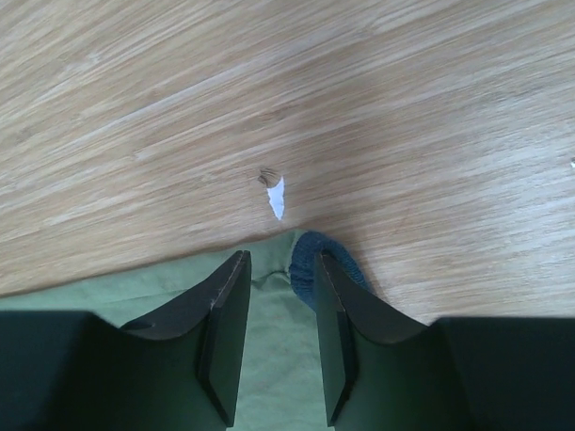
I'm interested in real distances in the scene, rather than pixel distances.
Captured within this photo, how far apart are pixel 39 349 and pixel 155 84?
0.530 feet

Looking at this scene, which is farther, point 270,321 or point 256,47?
point 270,321

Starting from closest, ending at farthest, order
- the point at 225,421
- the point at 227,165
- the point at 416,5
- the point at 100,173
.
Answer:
the point at 225,421 → the point at 416,5 → the point at 227,165 → the point at 100,173

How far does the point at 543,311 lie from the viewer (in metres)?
0.150

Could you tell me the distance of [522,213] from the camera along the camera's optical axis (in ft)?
0.464

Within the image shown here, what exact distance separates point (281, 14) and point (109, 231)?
0.483ft

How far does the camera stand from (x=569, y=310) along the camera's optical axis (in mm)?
147

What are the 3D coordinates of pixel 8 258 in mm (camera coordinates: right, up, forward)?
(-186, -29, 243)

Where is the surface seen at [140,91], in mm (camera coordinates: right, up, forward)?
(-70, 59, 174)

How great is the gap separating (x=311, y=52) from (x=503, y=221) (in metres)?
0.102

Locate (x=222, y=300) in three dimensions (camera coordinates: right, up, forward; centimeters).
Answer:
(-1.6, -2.1, 8.9)

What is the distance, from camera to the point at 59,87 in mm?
188

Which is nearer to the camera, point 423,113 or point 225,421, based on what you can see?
point 225,421

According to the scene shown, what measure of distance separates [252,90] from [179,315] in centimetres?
11.0

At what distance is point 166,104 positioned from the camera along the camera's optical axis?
0.173m

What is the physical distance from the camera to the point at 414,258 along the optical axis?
15.9 centimetres

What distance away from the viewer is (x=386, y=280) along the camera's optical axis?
16.7 centimetres

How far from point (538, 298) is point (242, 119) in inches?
5.72

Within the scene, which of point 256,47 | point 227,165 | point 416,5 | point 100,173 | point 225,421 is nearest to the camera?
point 225,421

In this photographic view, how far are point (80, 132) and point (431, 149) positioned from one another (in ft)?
0.570

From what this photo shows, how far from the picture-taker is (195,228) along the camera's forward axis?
18.9cm

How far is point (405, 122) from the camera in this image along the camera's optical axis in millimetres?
144

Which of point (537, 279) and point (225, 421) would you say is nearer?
point (225, 421)
